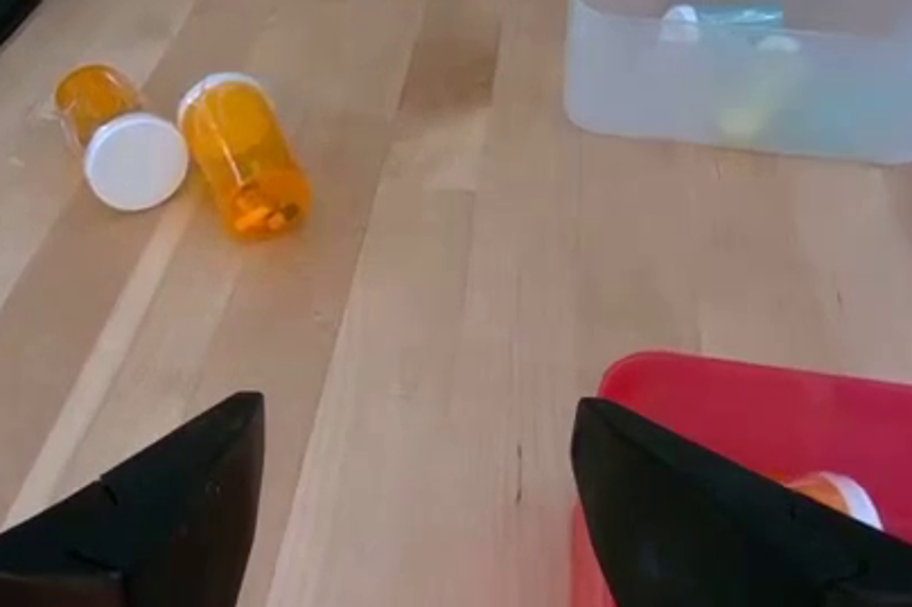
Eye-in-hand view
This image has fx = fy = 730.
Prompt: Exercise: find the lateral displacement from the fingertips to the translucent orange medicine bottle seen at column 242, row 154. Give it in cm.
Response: left by 6.0

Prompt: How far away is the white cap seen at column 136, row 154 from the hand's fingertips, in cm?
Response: 25.0

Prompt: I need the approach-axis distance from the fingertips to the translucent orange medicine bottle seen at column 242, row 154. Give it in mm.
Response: 221

